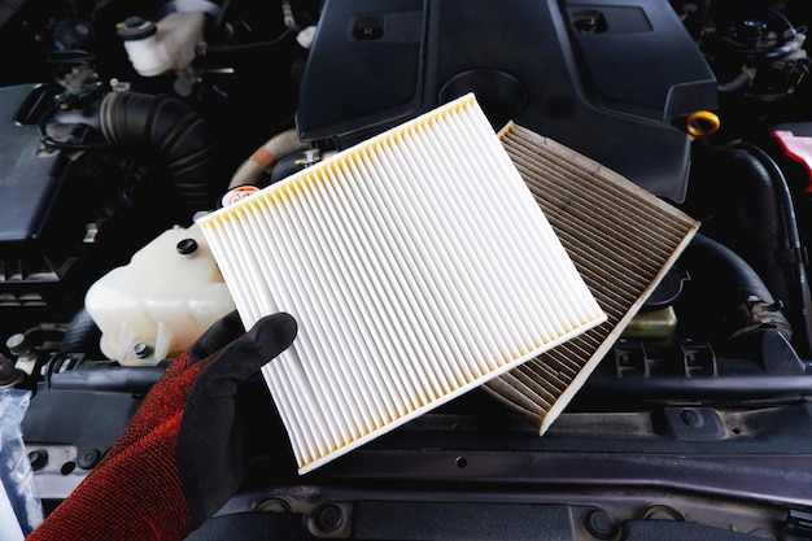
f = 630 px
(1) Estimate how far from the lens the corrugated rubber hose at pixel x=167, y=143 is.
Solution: 725 mm.
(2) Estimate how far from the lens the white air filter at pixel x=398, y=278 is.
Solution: 411 mm.
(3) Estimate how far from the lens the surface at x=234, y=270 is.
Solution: 419 mm.
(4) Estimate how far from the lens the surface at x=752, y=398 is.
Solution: 471 mm.
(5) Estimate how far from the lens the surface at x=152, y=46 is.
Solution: 788 mm.
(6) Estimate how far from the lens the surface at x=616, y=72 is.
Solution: 578 mm.
